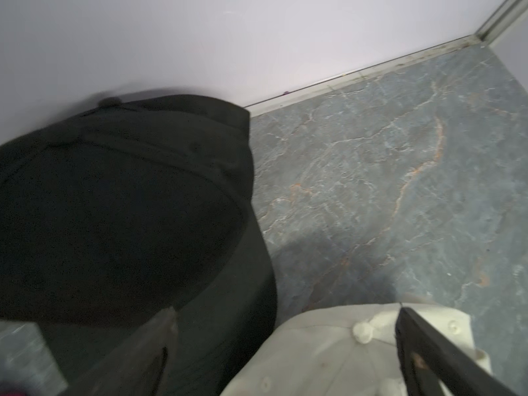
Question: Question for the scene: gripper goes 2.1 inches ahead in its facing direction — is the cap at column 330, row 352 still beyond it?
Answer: No.

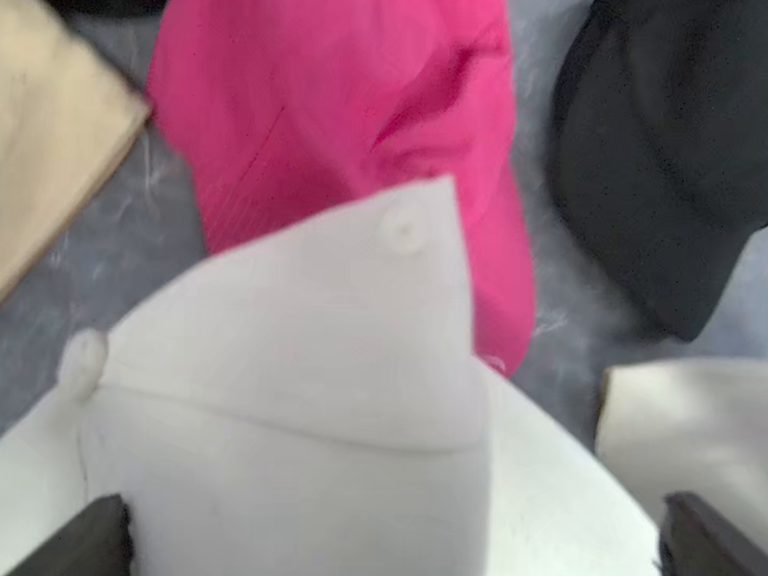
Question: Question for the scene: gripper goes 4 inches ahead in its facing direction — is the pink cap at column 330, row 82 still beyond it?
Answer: Yes.

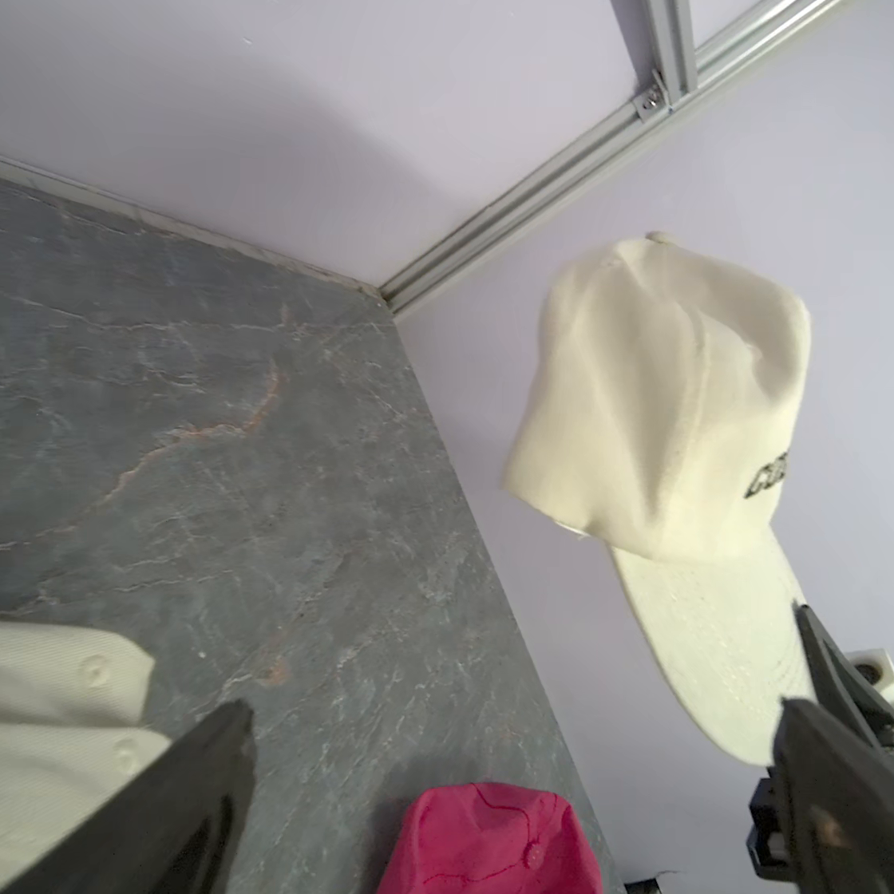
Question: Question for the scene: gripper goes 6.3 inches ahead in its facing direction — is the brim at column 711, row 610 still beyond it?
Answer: No.

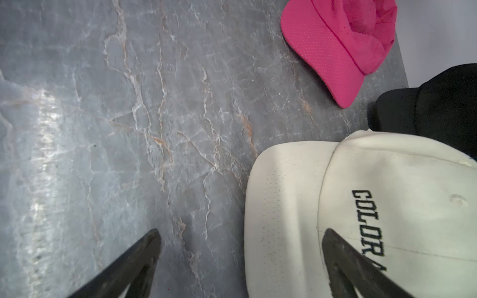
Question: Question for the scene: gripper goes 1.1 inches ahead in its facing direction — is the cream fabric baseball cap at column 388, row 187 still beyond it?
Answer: Yes.

